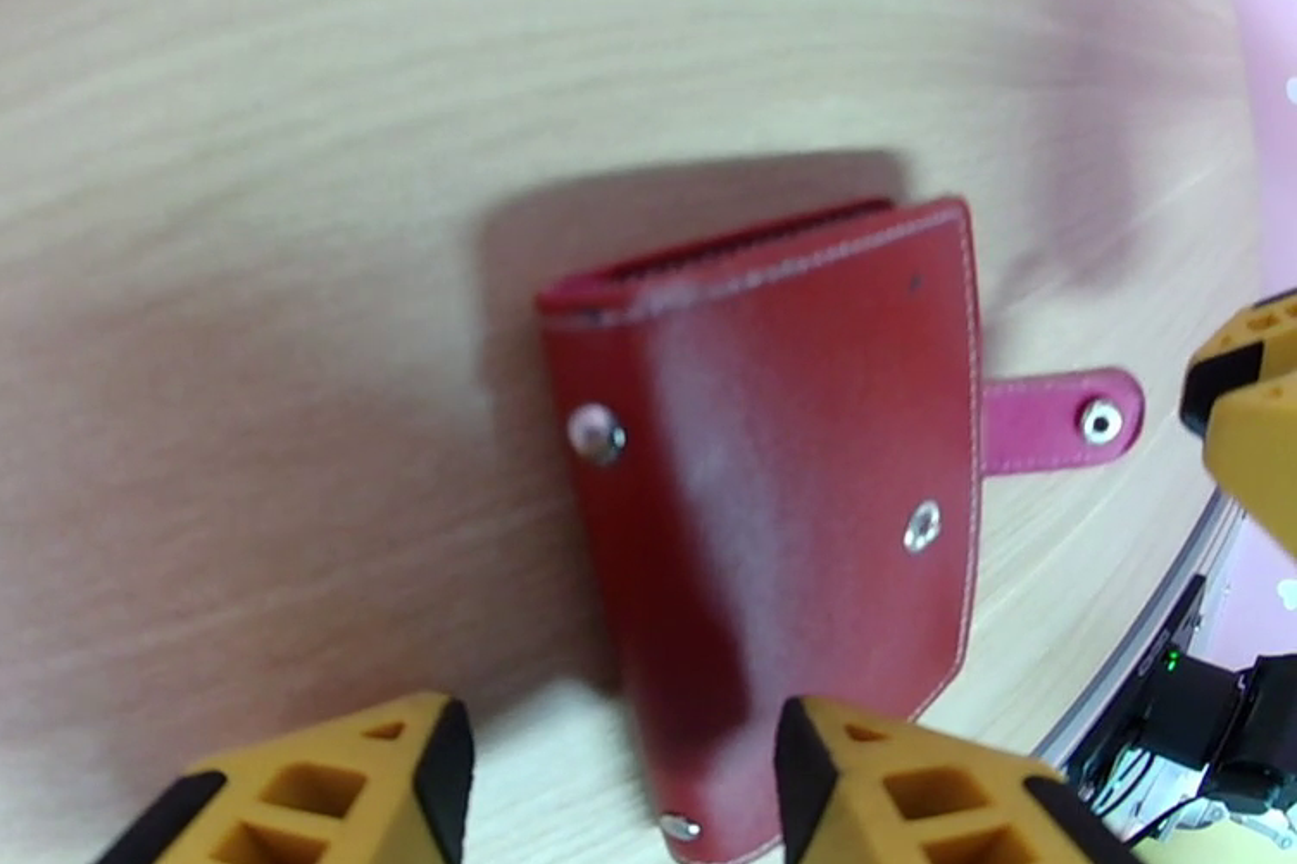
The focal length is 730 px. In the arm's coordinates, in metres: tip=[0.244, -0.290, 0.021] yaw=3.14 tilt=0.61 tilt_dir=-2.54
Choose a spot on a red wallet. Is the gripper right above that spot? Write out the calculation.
Red wallet: at (787, 428)
Going straight down, the gripper lands at: (577, 678)
Offset right in the image ≈ 0.021 m
Offset up in the image ≈ 0.040 m
Image right, in the arm's axes = (cos(yaw), sin(yaw)) = (cos(3.14), sin(3.14)) = (-1.000, 0.002)
Image up, in the arm's axes = (-sin(yaw), cos(yaw)) = (-0.002, -1.000)
Move = offset right × image right + offset up × image up = 0.021 × (-1.000, 0.002) + 0.040 × (-0.002, -1.000) = (-0.021, -0.040) m
New position = tip + move = (0.244, -0.290) + (-0.021, -0.040) = (0.223, -0.330) m
Distance to move = √((-0.021)² + (-0.040)²) = 0.045 m
Lined up (within 0.02 m)? 0.045 ≥ 0.02, so no
